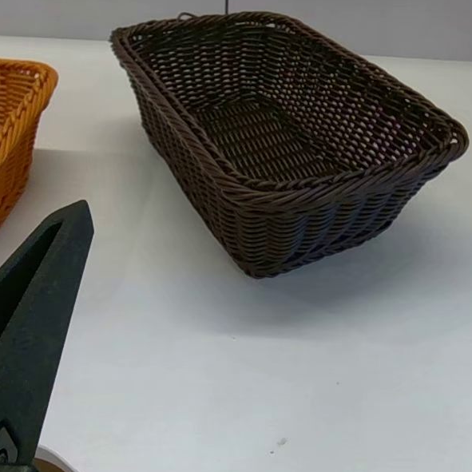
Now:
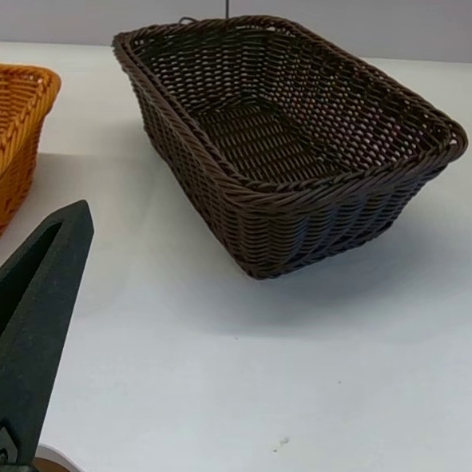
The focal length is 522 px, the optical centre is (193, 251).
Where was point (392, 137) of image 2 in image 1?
[392, 136]
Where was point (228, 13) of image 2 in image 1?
[228, 9]
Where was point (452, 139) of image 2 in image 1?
[453, 138]
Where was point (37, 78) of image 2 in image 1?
[33, 73]
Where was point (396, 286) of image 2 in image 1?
[395, 286]
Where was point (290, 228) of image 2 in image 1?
[289, 227]
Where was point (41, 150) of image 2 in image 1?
[38, 146]
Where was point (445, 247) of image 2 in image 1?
[444, 247]
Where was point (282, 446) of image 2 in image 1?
[279, 447]
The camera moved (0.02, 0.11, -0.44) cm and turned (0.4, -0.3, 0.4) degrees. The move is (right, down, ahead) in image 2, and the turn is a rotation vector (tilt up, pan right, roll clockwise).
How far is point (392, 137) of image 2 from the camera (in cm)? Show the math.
Same point in image 1: (392, 136)
Lens distortion: too large to triangulate
Depth by eye ≈ 46.2 cm
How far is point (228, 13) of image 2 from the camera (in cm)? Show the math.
Same point in image 1: (228, 9)
Lens distortion: too large to triangulate
Depth by eye ≈ 71.1 cm
